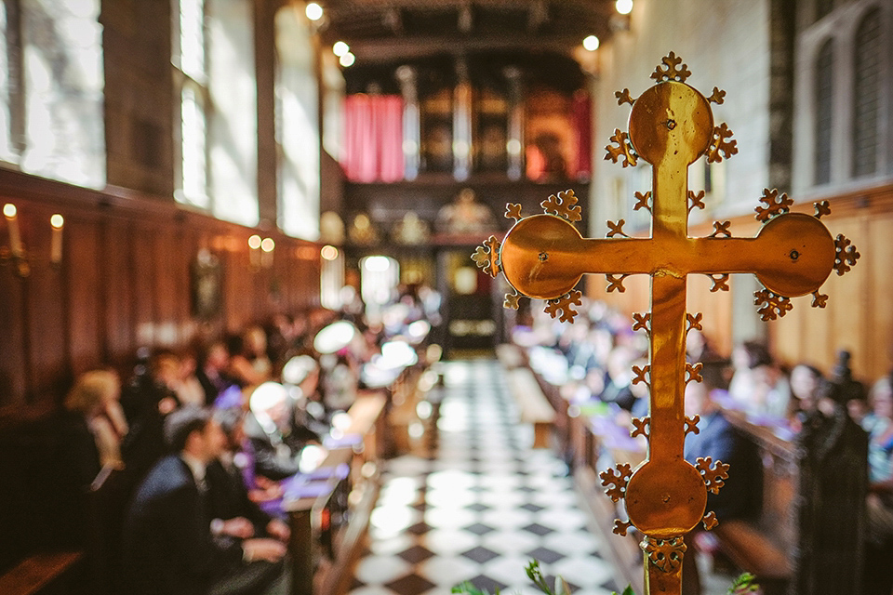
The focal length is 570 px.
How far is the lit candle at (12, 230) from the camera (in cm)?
368.9
